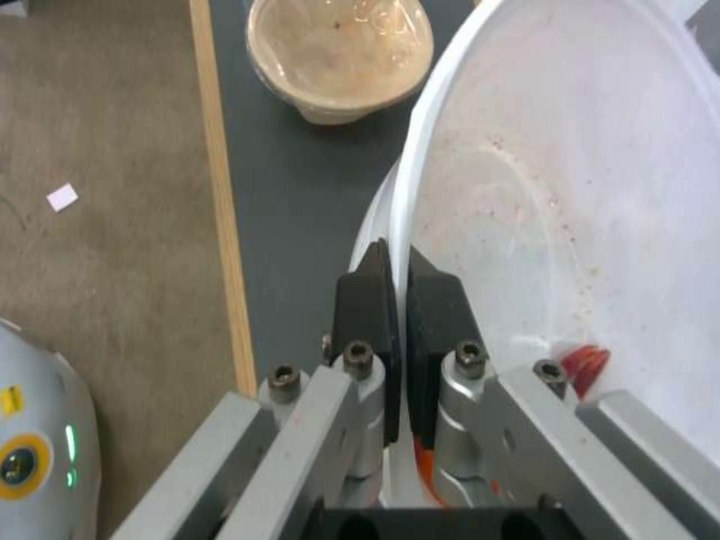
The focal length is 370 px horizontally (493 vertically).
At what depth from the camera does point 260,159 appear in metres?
0.387

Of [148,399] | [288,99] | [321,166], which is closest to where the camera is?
[288,99]

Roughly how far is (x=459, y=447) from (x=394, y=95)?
334 millimetres

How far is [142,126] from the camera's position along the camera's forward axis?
1187mm

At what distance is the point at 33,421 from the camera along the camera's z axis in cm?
69.6

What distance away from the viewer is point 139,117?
119.3 centimetres

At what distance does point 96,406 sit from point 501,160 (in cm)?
114.5

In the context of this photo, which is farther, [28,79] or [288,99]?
[28,79]

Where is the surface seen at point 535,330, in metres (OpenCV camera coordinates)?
(0.103, 0.027, 0.213)

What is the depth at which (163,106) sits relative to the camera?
122.5 centimetres

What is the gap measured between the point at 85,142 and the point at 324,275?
1.153 meters

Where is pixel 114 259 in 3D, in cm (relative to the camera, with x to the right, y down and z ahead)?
(-72.7, -2.2, 106.8)

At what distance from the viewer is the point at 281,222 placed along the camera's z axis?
0.376m

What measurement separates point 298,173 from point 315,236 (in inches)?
2.29

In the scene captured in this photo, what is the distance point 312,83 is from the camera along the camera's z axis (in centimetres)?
43.5

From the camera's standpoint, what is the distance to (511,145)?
0.197 meters

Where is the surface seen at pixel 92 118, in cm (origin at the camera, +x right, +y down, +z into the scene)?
(-85.2, -35.8, 114.8)

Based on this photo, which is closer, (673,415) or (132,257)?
(673,415)

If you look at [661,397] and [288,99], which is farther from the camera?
[288,99]

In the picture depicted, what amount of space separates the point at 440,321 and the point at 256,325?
0.279 m

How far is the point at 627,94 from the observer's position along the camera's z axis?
0.185 meters

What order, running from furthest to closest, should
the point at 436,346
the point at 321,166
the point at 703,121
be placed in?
the point at 321,166 > the point at 703,121 > the point at 436,346

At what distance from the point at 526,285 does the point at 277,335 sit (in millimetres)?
227
